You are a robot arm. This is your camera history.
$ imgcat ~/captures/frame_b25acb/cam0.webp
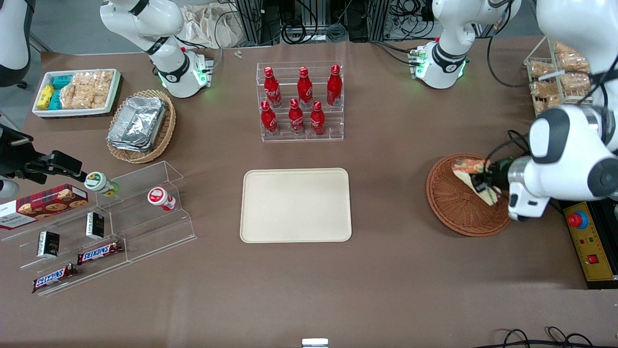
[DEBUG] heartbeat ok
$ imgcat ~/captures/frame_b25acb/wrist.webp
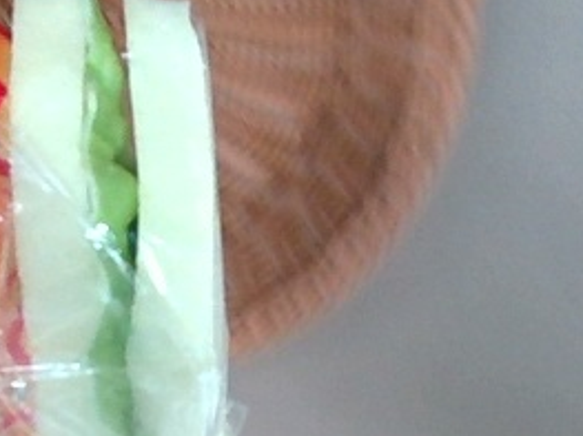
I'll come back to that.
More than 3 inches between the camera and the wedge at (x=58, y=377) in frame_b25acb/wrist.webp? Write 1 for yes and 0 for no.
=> 1
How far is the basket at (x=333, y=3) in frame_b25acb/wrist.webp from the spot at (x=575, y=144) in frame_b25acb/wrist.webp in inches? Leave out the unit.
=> 4.6
